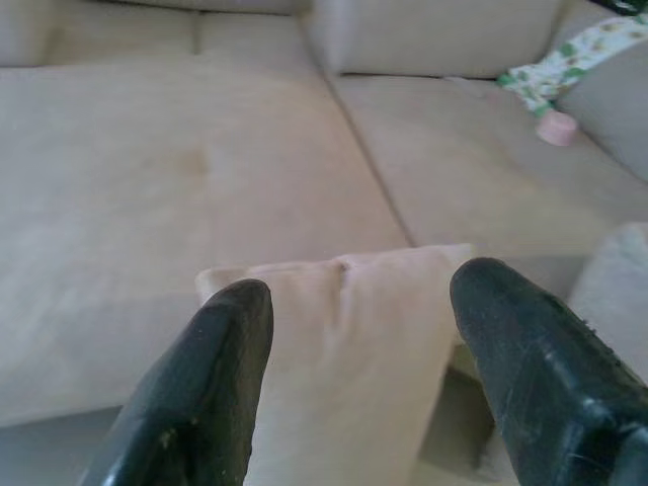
Depth of the pillow near 343,343 from the viewer in millimeters?
364 millimeters
How far apart, point to point, are point 66,342 and the pillow near 343,343 in millimeters?
311 millimeters
How far does the camera sit from point 89,54 in millimeters?
864 millimeters
how far away is point 319,372 from the camera in this shot
[millimeters]
359 millimeters
Point 251,39 is how far from the camera in millimeters?
1006 millimeters
What's the camera depth reading for point 224,352 in millimeters?
66 millimeters
